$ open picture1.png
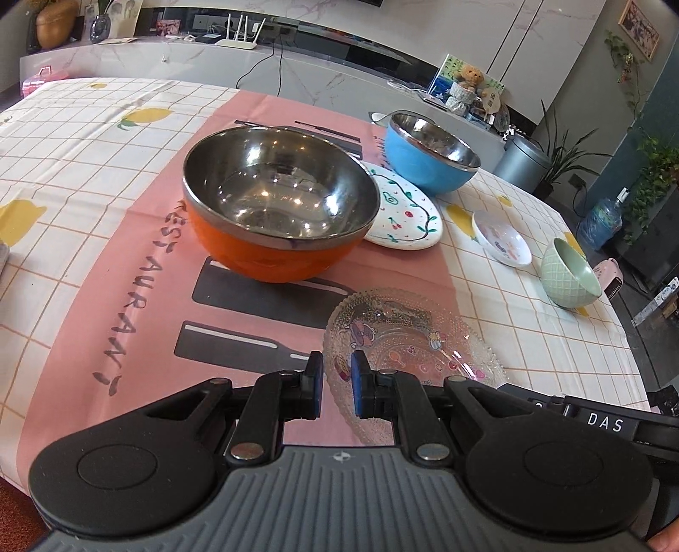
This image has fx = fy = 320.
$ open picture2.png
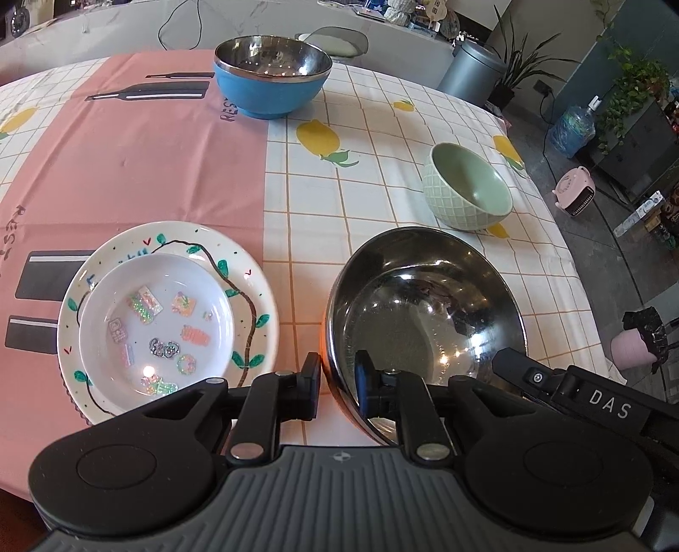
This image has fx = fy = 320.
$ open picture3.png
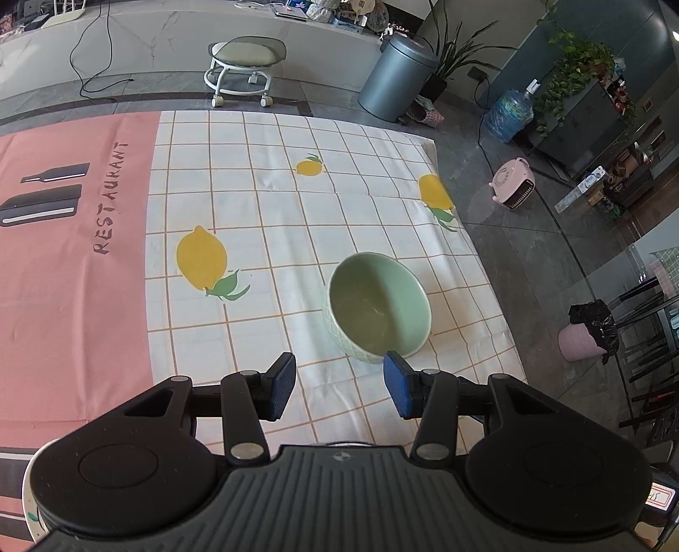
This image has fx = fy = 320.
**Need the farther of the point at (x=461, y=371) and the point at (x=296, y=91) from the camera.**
point at (x=296, y=91)

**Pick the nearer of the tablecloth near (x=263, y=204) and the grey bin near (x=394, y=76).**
tablecloth

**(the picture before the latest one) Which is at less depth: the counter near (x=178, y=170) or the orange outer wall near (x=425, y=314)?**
orange outer wall

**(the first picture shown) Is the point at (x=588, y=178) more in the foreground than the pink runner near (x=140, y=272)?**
no

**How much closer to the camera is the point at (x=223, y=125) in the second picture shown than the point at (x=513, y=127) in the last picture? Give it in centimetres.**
153.7

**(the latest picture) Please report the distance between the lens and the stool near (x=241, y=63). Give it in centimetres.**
86.3

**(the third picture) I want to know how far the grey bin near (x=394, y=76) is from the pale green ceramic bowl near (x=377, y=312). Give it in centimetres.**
126.8

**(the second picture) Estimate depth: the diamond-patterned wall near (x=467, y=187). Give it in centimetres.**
31.4

